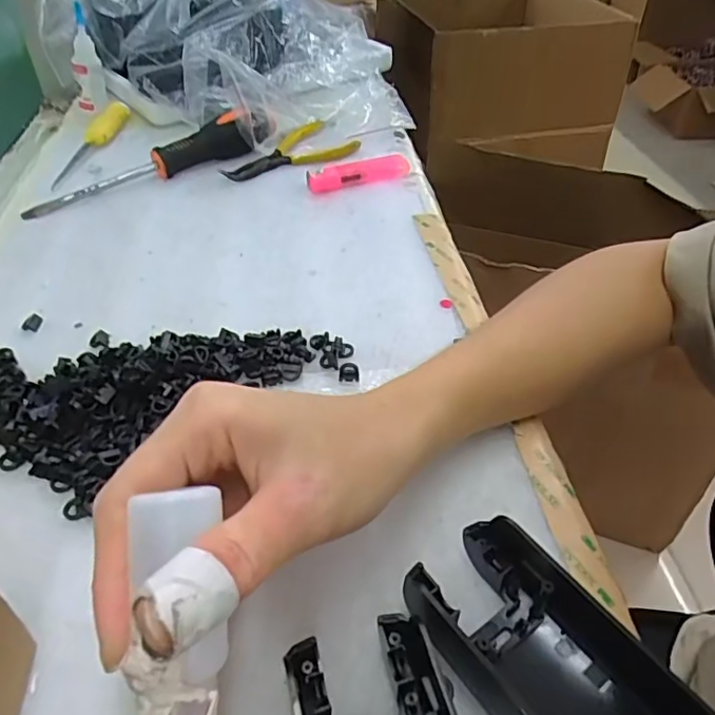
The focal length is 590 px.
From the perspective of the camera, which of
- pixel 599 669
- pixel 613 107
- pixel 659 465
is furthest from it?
pixel 613 107

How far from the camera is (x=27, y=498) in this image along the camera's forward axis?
24.7cm

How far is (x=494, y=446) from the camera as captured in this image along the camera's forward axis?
26.2 cm

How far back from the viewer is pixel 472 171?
1.052 m

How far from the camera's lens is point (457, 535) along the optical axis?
232 mm

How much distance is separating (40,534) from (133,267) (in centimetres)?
18.5

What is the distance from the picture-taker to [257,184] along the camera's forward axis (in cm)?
44.1

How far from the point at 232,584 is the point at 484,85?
1.227 m

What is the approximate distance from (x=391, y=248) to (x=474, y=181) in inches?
29.63

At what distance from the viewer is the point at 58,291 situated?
13.70 inches

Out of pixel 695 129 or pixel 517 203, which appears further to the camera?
pixel 695 129

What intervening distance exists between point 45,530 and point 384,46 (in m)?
0.580

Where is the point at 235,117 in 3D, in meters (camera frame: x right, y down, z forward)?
(-0.094, -0.185, 0.453)

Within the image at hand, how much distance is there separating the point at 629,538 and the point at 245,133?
0.929 meters

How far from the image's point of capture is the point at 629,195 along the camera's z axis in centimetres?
96.4

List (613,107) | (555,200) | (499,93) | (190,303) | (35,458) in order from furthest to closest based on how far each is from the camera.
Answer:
(613,107) → (499,93) → (555,200) → (190,303) → (35,458)

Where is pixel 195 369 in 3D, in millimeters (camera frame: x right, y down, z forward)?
(-77, 6, 284)

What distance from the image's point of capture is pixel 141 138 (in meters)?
0.508

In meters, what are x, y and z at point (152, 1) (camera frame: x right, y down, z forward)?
(-0.189, -0.330, 0.544)

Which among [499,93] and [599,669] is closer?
[599,669]

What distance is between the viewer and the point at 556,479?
255mm

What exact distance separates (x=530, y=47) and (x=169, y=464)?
114.9 cm

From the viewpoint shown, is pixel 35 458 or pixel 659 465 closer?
pixel 35 458
